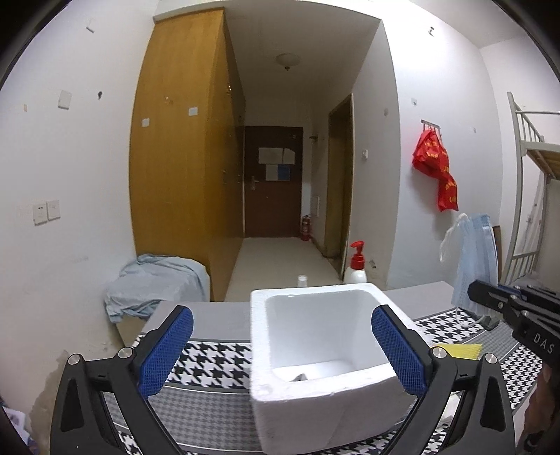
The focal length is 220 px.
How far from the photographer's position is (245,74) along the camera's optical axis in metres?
2.235

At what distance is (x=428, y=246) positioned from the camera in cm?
139.0

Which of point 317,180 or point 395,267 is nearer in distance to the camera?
point 395,267

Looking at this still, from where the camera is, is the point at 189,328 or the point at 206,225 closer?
the point at 189,328

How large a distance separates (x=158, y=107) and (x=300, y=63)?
1857mm

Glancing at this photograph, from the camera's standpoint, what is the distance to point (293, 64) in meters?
1.908

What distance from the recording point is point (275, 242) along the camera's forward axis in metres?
3.719

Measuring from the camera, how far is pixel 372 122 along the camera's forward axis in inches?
58.22

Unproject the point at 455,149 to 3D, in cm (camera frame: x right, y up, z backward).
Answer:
(140.2, 75.5, -118.8)

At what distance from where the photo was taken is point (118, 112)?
88.3cm

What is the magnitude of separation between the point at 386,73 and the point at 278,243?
117.93 inches

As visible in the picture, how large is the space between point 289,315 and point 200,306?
32.2cm

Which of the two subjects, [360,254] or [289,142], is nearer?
[360,254]

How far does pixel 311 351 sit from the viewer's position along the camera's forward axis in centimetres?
30.4

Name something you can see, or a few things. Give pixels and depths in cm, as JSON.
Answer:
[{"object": "white foam box", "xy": [326, 354], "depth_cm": 31.0}, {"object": "grey sock", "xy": [300, 376], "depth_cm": 28.4}]

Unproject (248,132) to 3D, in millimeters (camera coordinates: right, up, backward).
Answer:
(-583, 1978, -3435)

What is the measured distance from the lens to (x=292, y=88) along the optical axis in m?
2.760

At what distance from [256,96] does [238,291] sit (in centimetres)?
320.9
